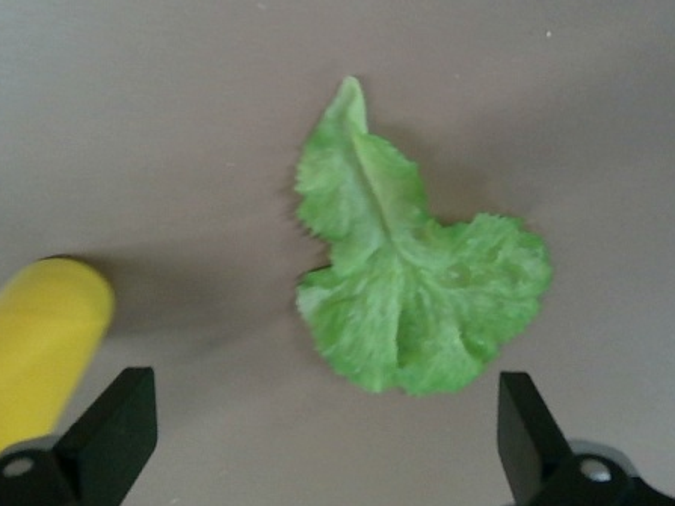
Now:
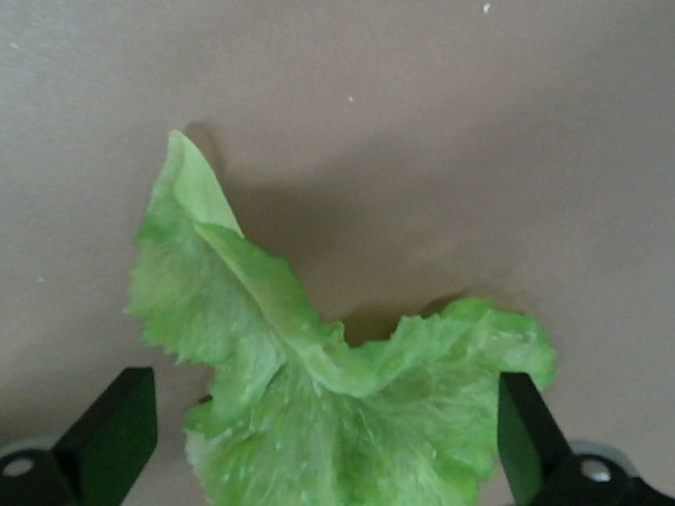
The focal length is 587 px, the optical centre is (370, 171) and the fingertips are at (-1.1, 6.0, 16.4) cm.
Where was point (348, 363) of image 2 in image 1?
[435, 241]
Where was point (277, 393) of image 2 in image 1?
[370, 267]
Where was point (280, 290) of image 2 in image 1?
[403, 187]
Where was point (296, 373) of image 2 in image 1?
[384, 256]
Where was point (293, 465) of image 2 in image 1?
[376, 317]
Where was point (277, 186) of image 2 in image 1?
[400, 125]
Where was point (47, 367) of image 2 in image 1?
[215, 228]
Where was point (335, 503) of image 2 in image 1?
[396, 350]
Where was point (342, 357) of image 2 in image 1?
[432, 236]
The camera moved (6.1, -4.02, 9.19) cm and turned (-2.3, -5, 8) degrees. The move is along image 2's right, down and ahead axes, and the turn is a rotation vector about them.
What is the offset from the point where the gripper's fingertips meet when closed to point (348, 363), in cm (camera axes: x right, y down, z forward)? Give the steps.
Match in image 1: (435, 241)
Lens distortion: small
Corrected for the turn = (435, 241) rotated by (2.3, 5, -8) degrees = (495, 205)
Parallax in y = 205 - 363 = -158 px
Pixels from centre = 205 - 171 = 34 px
Depth = (focal length * move down - pixels from centre * move ahead) / parallax = (587 * (-4.02) - 34 * 9.19) / (-158) = (-2359.74 - 312.46) / (-158) = -2672.2 / (-158) = 16.9 cm
Right of the camera = (x - centre x) * depth / focal length = (348 - 370) * 16.9 / 587 = -0.6 cm
Down from the camera = (y - centre y) * depth / focal length = (363 - 171) * 16.9 / 587 = 5.5 cm
Offset = (right, down, depth) - fingertips = (-0.6, 5.5, 16.9) - (-1.1, 6.0, 16.4) = (0.5, -0.5, 0.5) cm
Would the fingertips close on that exact spot? maybe
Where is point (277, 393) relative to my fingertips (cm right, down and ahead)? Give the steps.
Match in image 1: (370, 267)
Lens distortion: small
Corrected for the turn = (370, 267) rotated by (2.3, 5, -8) degrees = (433, 239)
Parallax in x = 433 - 277 = 156 px
Pixels from centre = 433 - 370 = 63 px
Depth = (focal length * move right - pixels from centre * move ahead) / parallax = (587 * 6.1 - 63 * 9.19) / 156 = (3580.7 - 578.97) / 156 = 3001.73 / 156 = 19.2 cm
Right of the camera = (x - centre x) * depth / focal length = (277 - 370) * 19.2 / 587 = -3.0 cm
Down from the camera = (y - centre y) * depth / focal length = (393 - 171) * 19.2 / 587 = 7.3 cm
Offset = (right, down, depth) - fingertips = (-3.0, 7.3, 19.2) - (-1.1, 6.0, 16.4) = (-1.9, 1.3, 2.8) cm
Would the fingertips close on that exact spot? no
